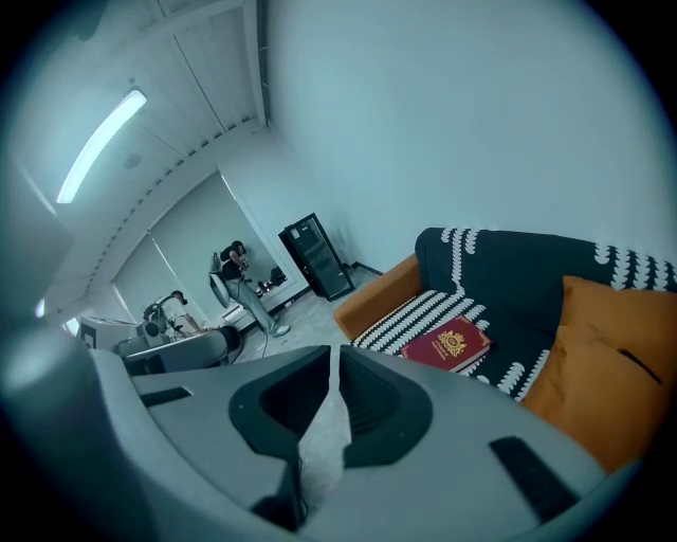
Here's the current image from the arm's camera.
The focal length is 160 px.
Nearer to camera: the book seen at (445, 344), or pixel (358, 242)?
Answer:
book seen at (445, 344)
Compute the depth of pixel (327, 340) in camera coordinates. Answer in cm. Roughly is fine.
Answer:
146
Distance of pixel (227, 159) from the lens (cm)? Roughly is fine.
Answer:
183
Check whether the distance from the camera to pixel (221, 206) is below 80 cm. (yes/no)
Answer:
no
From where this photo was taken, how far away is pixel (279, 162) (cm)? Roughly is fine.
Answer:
206
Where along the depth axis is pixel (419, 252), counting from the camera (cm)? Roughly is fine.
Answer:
81
